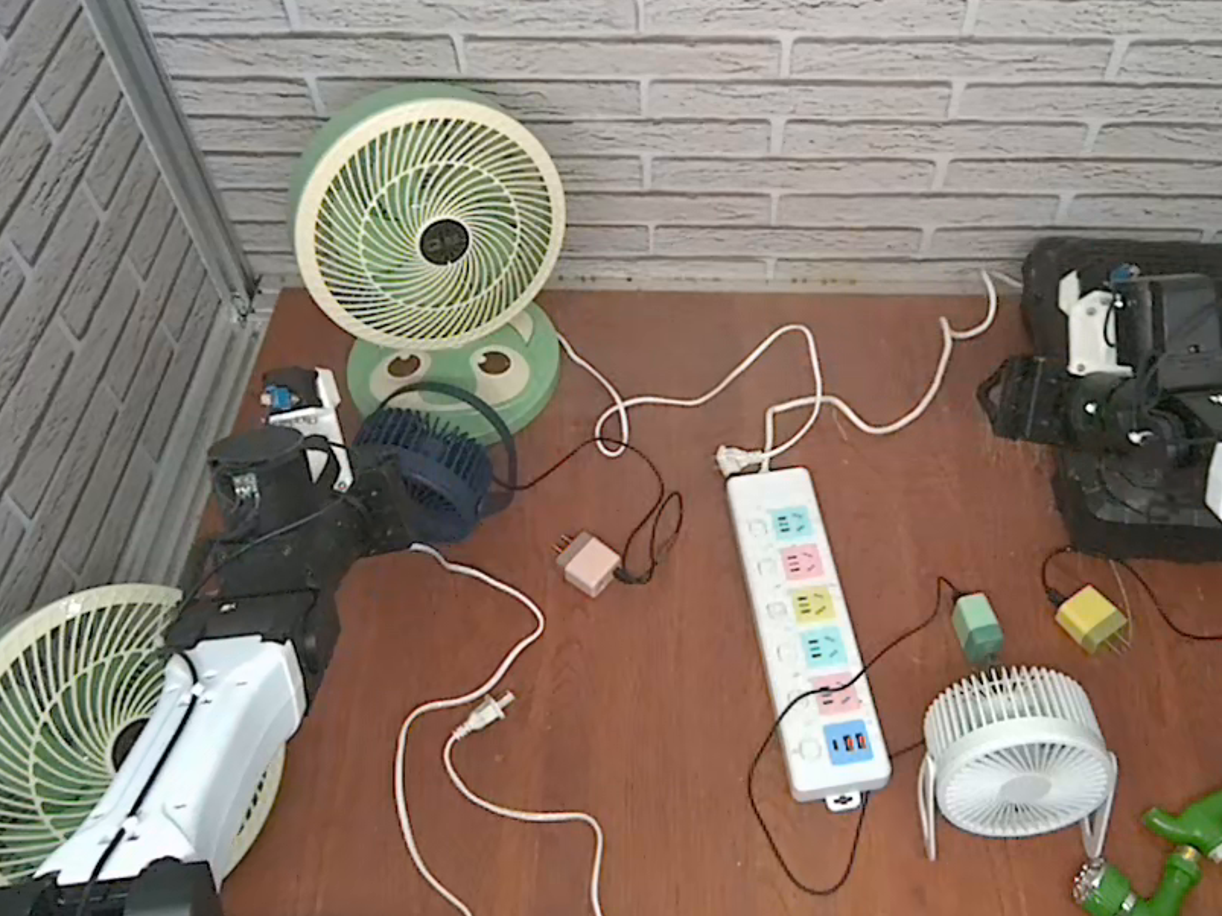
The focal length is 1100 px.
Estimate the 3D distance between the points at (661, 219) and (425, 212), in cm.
34.0
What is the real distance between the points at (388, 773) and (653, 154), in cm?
63.6
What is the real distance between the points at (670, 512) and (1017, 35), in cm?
55.1
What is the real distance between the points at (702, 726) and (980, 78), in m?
0.655
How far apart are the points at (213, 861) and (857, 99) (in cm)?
85.9
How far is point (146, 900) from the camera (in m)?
0.423
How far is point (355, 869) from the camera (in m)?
0.846
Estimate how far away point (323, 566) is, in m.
0.708
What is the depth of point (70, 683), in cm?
74.5
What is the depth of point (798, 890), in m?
0.832
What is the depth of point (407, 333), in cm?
98.5
